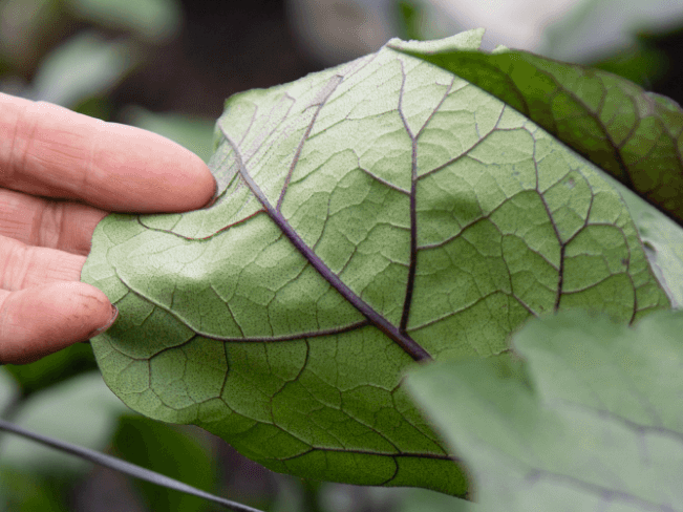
1. does the camera sit more than 20 cm from the surface at 421,176
True or false?
True.
2. does the camera sit more than 20 cm from the large green leaf at 654,463
True or false?
True.
3. does the camera sit more than 17 cm from the leaf underside at 356,267
True or false?
True.
